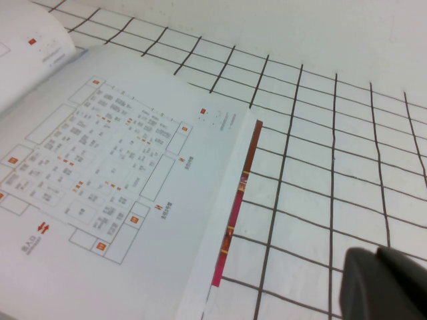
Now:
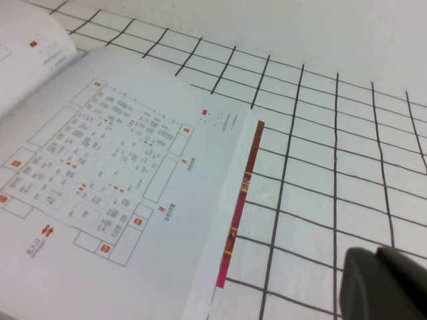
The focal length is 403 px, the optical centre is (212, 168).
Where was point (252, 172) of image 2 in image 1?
[250, 171]
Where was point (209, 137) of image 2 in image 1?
[207, 136]
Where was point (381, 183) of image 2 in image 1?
[379, 184]
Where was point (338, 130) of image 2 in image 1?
[336, 130]
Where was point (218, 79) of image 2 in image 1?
[217, 78]
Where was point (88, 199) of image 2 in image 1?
[85, 196]
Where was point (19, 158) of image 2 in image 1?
[15, 155]
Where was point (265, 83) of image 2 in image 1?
[263, 83]
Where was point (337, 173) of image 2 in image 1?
[335, 173]
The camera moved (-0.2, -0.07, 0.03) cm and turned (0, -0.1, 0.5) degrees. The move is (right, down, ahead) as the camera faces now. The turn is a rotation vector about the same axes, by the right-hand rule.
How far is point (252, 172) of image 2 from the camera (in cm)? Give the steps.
Same point in image 1: (250, 171)
Lens distortion: small
Without the rotation = (250, 171) rotated by (0, 0.1, -0.5) degrees = (251, 171)
Disparity in x = 251 − 252 = -1 px, too small to triangulate
Depth by eye ≈ 37.1 cm
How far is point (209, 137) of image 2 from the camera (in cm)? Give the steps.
Same point in image 1: (207, 136)
Lens distortion: small
Without the rotation = (207, 136) rotated by (0, 0.1, -0.5) degrees = (207, 136)
Disparity in x = 207 − 209 = -2 px, too small to triangulate
Depth by eye ≈ 37.9 cm
